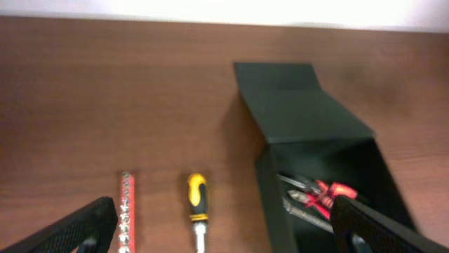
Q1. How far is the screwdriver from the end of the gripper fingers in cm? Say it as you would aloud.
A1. twenty-seven centimetres

